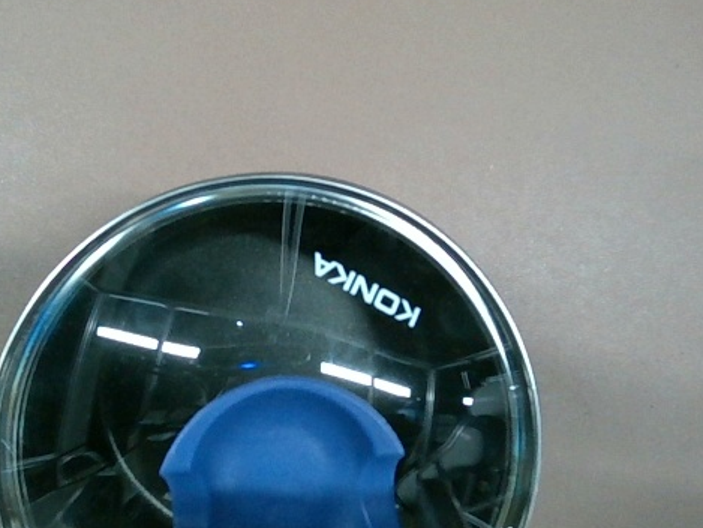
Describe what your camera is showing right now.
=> A shiny, dark round object with a clear rim, KONKA lettering and a blue piece at the bottom of the view sits against a plain brownish-grey surface, with ceiling lights reflected in it.
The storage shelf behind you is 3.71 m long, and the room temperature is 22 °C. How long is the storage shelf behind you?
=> The storage shelf behind me is 3.71 m long.
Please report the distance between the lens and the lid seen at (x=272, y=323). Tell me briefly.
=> Along the camera's viewing axis, the lid seen at (x=272, y=323) is 0.189 metres out.
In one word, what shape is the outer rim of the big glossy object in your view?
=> Round
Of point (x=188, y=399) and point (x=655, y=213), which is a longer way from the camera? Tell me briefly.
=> Of point (x=188, y=399) and point (x=655, y=213), the camera is farther from point (x=655, y=213).
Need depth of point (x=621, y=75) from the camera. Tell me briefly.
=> The depth of point (x=621, y=75) is 0.290 metres.
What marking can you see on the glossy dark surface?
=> It has the word KONKA printed on it in white letters, which appear upside down.
